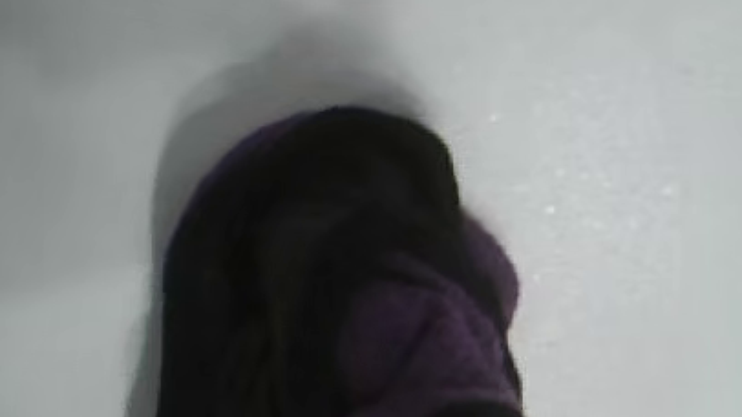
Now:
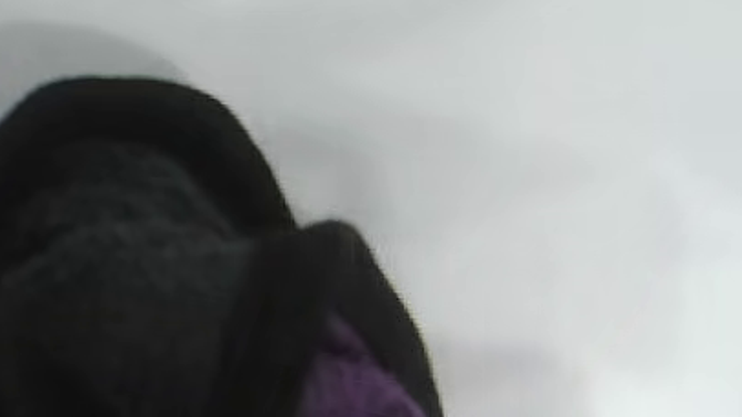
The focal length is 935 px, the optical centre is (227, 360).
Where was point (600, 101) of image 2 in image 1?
out of view
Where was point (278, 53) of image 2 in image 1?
out of view
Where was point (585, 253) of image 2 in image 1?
out of view
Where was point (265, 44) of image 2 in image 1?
out of view
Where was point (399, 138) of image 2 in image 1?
out of view
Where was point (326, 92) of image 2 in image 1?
out of view
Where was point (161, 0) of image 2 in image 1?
out of view
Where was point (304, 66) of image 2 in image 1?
out of view
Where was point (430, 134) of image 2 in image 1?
out of view
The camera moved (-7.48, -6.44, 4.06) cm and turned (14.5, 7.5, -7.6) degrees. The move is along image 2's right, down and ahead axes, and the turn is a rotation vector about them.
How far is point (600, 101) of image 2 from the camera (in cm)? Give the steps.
Match in image 1: out of view, so can't triangulate
Depth by eye ≈ 14.0 cm
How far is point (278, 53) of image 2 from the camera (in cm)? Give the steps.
Match in image 1: out of view, so can't triangulate
Depth by eye ≈ 13.5 cm
